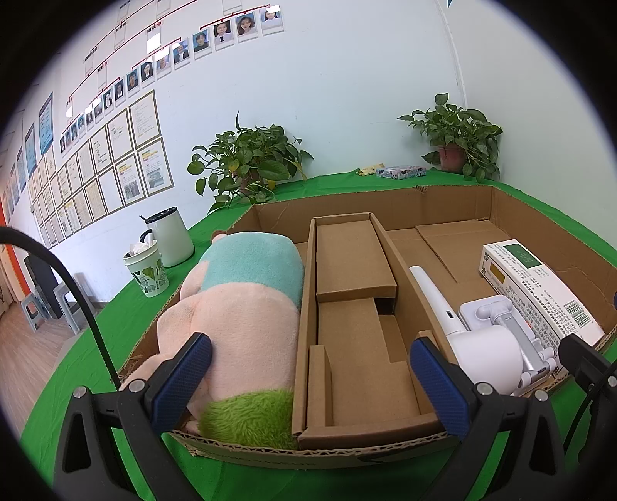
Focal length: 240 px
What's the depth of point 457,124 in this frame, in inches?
Depth: 27.3 in.

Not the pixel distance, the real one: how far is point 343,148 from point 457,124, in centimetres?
54.8 cm or so.

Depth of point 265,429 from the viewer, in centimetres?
It's 8.7 cm away.

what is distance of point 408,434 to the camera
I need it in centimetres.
Roughly 7.7 cm.

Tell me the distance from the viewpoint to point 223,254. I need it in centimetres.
16.9 cm, roughly.

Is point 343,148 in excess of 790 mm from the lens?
yes

